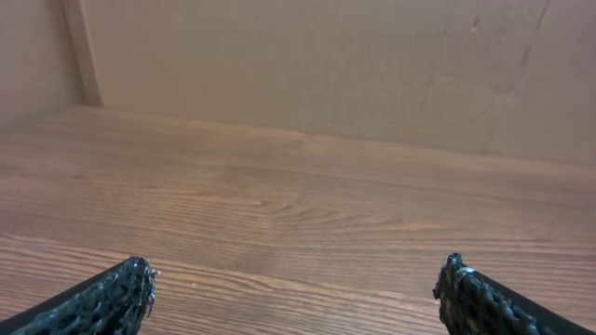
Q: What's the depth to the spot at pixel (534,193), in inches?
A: That's 18.6 in.
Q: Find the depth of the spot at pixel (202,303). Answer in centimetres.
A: Somewhere near 26.9 cm.
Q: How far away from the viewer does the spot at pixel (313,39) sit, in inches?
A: Depth: 21.3 in.
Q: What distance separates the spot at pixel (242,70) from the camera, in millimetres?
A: The spot at pixel (242,70) sits about 583 mm away.
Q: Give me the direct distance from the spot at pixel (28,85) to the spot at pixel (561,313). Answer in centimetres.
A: They're about 85.4 cm apart.
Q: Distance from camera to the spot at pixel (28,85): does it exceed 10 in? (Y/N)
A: Y
